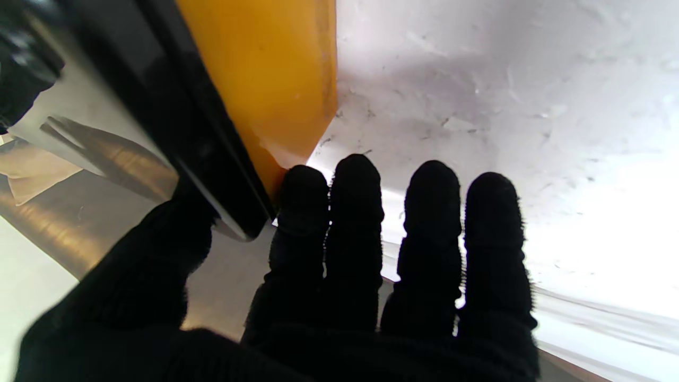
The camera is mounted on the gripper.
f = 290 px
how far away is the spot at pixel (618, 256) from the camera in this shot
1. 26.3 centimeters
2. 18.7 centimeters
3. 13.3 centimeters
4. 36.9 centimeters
3
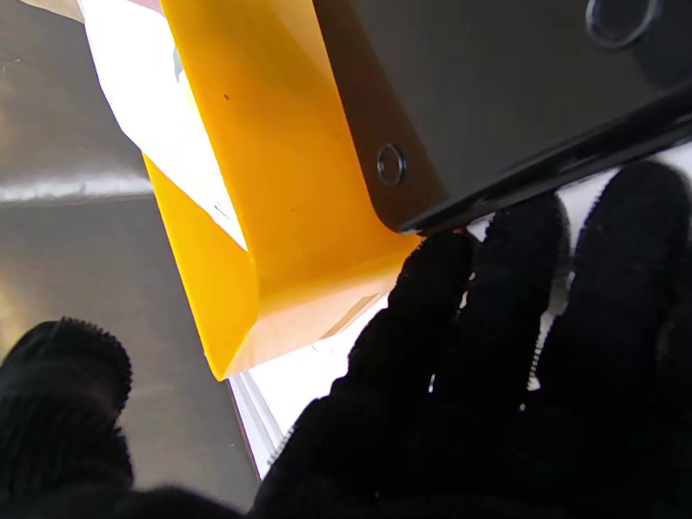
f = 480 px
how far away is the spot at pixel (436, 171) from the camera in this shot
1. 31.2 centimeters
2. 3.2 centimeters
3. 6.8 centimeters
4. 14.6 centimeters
4
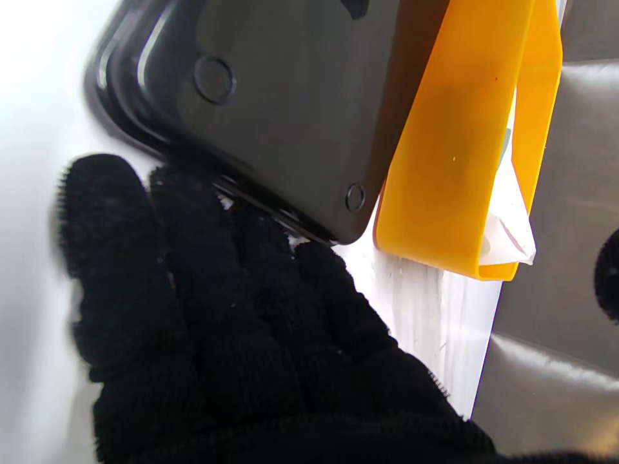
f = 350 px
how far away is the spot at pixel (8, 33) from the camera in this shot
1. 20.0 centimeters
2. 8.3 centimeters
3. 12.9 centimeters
2
